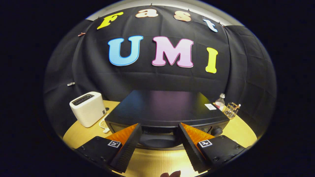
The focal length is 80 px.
the spot at [155, 83] z distance from camera = 680 mm
the spot at [124, 46] depth from viewpoint = 535 mm
the spot at [165, 114] range from camera = 186 mm
